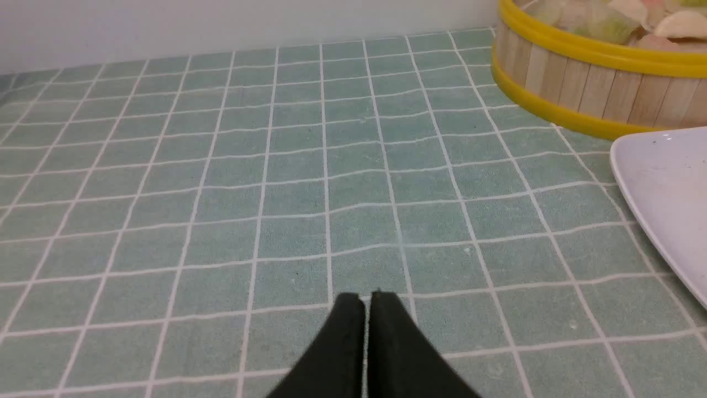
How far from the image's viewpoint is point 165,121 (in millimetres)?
458

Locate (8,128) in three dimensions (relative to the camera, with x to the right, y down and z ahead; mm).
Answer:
(-324, -72, 467)

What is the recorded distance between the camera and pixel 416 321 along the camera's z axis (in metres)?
0.276

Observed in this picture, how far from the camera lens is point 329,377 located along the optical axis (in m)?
0.079

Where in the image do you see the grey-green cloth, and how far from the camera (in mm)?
(287, 221), 345 mm

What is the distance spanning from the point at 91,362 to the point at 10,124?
317mm

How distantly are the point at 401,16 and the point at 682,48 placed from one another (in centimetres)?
27.3

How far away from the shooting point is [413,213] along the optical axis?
0.342 metres

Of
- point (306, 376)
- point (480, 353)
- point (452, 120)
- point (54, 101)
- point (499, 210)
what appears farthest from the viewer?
point (54, 101)

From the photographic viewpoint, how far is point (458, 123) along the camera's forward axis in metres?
0.424

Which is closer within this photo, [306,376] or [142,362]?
[306,376]

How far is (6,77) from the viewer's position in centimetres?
55.4

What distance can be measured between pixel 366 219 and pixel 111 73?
368 millimetres

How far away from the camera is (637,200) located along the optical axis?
31.8 centimetres

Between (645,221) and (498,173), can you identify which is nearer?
(645,221)

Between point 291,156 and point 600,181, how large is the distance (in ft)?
0.761

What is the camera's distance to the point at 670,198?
32.3 cm

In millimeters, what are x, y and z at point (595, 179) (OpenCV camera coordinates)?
(171, -18, 357)
